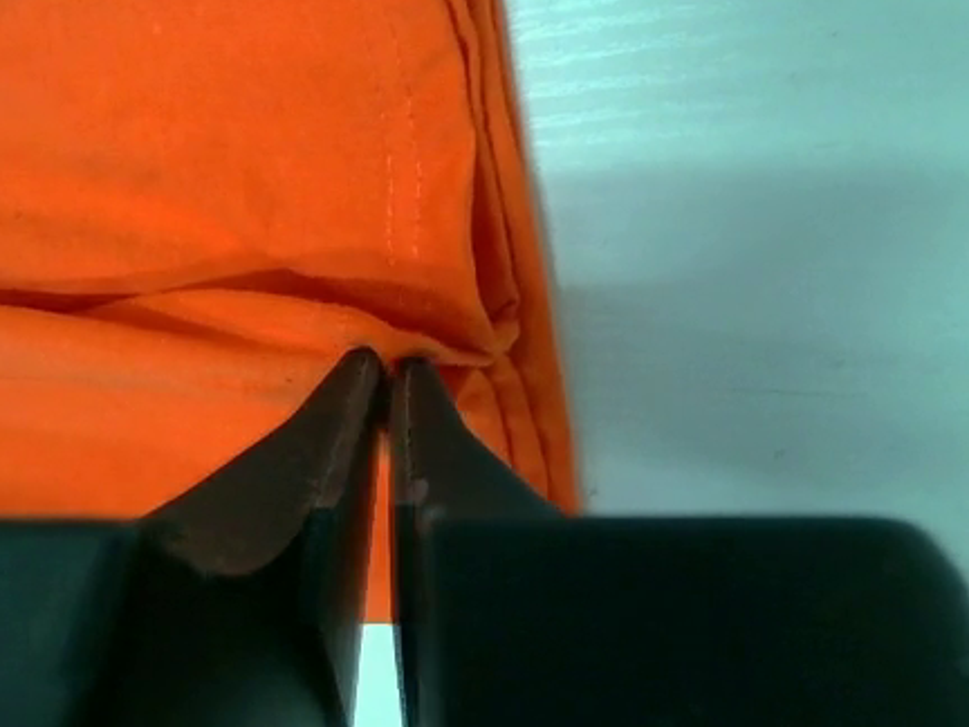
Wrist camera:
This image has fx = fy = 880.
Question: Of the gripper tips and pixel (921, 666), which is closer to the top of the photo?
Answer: The gripper tips

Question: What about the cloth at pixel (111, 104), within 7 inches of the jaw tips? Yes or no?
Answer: Yes

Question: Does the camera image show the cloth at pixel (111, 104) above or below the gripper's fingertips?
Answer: Above

